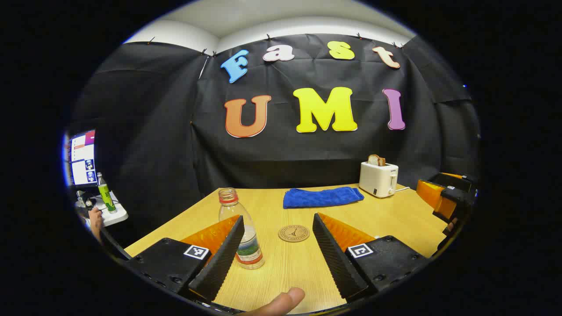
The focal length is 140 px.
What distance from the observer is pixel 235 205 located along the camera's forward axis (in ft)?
0.634

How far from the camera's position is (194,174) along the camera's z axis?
2.529ft

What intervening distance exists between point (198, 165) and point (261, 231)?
2.190 feet

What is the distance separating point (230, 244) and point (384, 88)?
102.5 cm

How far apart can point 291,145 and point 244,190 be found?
1.213 feet

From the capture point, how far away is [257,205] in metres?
0.544

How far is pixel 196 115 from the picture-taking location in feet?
2.449

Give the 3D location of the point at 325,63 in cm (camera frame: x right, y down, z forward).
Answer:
(28.2, -68.3, 64.2)

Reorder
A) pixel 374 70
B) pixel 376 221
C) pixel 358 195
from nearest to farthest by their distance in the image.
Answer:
pixel 376 221, pixel 358 195, pixel 374 70

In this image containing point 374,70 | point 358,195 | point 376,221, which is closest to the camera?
point 376,221

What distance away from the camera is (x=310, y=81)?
26.36 inches

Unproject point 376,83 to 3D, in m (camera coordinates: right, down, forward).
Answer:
(0.606, -0.551, 0.596)

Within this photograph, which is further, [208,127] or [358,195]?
[208,127]

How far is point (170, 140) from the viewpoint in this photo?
24.55 inches

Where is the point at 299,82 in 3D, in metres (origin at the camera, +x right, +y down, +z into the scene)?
(0.110, -0.501, 0.680)

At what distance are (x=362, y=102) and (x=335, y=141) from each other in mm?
317

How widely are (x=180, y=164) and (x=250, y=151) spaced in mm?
456

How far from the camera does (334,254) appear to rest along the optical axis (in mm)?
74

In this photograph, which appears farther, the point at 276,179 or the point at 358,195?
the point at 276,179

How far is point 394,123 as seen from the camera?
1.860 ft

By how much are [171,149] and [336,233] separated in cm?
88.5

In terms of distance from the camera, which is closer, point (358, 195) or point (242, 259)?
point (242, 259)

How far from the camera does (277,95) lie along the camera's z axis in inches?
28.12
